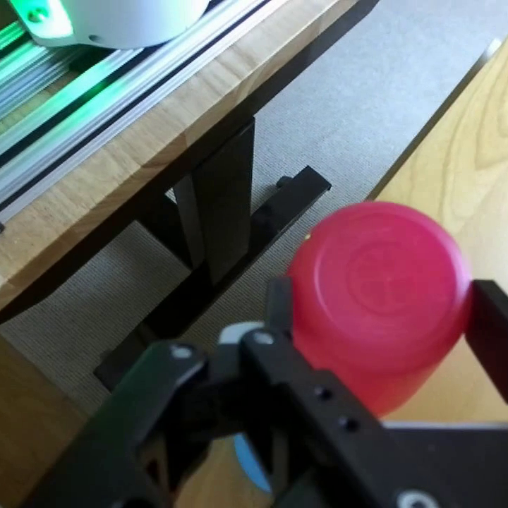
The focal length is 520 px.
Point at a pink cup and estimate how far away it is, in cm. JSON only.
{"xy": [379, 271], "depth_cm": 15.8}
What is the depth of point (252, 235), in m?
1.083
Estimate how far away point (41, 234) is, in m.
0.402
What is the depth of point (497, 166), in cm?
42.0
